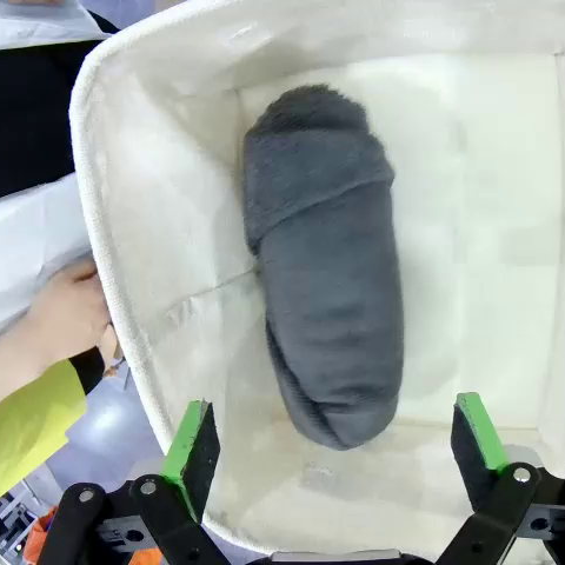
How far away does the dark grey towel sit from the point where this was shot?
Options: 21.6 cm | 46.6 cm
21.6 cm
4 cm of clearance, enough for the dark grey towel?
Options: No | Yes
No
